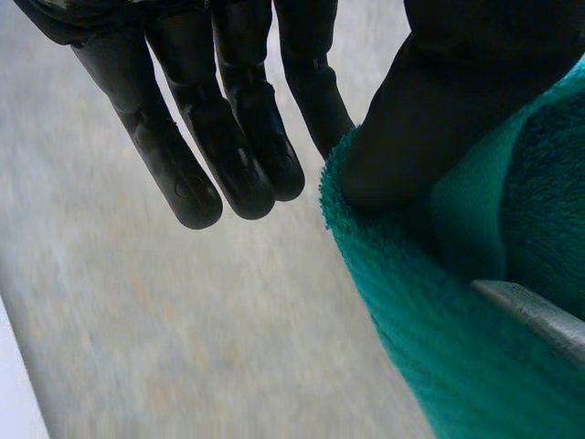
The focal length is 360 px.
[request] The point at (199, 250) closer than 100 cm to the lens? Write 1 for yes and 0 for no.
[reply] 1
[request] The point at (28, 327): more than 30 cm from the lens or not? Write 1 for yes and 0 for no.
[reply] 1
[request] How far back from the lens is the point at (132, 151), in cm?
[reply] roughly 76.0 cm
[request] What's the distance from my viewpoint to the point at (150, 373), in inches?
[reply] roughly 25.0 in
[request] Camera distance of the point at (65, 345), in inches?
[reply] roughly 25.1 in
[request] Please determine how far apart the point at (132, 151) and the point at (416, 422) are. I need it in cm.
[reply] roughly 77.3 cm
